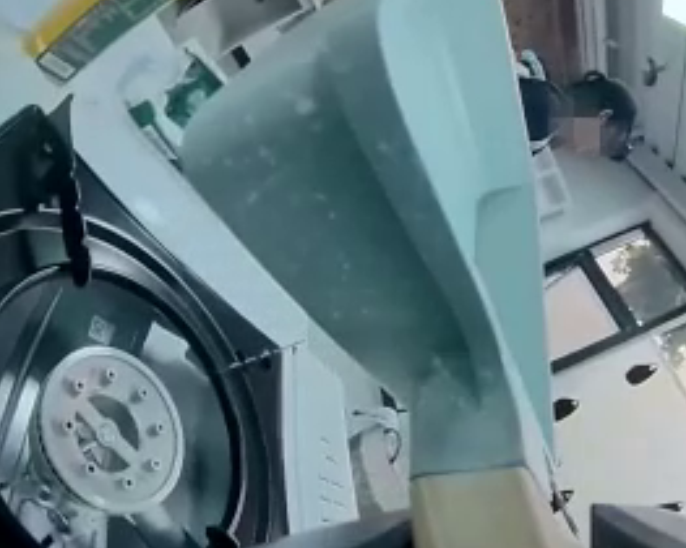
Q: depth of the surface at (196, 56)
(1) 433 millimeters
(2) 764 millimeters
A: 1
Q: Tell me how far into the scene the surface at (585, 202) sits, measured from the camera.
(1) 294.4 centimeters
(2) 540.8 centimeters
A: 1
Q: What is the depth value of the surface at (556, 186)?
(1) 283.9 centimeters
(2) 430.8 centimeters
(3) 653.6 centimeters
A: 1
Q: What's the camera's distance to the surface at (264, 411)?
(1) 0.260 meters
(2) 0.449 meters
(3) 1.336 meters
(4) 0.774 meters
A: 1
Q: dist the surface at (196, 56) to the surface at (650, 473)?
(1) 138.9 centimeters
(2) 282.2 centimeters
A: 2
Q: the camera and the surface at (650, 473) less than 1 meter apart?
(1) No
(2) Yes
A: 1
